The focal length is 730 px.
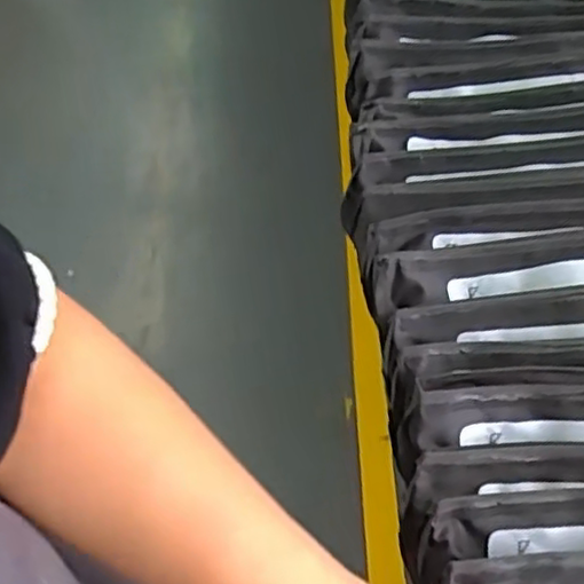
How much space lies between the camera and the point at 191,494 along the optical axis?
31.2cm

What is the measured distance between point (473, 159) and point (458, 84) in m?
0.091

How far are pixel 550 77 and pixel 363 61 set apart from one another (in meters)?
0.169

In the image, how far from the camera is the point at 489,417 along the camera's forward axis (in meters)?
0.455

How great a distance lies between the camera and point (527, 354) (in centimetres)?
46.0

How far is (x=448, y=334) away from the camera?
0.479 m

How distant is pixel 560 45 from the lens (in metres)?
0.594

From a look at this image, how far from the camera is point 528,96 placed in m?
0.582

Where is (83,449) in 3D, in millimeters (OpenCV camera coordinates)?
(-77, 59, 316)

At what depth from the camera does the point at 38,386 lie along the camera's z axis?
32.3 centimetres

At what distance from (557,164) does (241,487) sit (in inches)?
13.98

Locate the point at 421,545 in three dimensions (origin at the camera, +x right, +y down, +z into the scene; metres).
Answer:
(0.075, 0.141, 0.420)

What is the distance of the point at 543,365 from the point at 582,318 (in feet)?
0.141

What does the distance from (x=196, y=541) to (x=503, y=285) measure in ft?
0.943

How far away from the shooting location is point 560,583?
1.305ft

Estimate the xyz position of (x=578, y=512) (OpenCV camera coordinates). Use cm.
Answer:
(16.8, 12.8, 41.5)

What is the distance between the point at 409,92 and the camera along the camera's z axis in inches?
24.42
